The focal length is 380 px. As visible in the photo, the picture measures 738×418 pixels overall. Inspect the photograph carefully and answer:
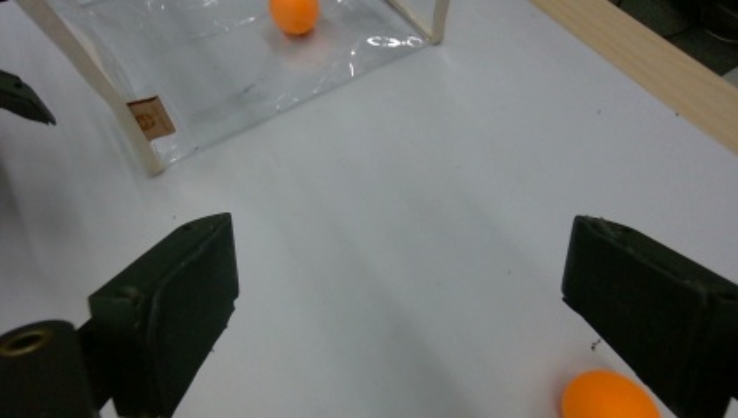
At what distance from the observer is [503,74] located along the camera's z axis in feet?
0.996

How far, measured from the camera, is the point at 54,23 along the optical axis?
15.8cm

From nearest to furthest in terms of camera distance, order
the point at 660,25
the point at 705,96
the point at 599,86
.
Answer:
the point at 599,86 → the point at 705,96 → the point at 660,25

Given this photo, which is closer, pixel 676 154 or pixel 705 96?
pixel 676 154

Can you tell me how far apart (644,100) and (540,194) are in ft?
0.436

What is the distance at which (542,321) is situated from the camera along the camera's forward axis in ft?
0.705

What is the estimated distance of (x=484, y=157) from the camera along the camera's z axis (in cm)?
26.6

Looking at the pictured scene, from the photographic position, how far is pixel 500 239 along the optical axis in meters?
0.237

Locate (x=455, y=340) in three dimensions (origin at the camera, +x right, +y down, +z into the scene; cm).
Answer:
(4.8, 7.3, 21.0)

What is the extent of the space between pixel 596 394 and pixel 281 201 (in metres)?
0.200

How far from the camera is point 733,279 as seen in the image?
0.744ft

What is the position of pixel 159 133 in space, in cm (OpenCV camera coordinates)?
(-12.9, -4.7, 23.3)

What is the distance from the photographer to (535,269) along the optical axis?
0.752 ft

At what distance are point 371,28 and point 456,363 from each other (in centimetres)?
27.2

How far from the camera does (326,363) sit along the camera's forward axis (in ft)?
0.667

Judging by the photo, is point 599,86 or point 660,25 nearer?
point 599,86

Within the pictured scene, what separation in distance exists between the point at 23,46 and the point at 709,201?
0.528 m

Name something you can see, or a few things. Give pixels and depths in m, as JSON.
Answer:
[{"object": "loose orange ball", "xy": [608, 396], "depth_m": 0.169}, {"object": "white tabletop", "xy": [392, 227], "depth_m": 0.240}]
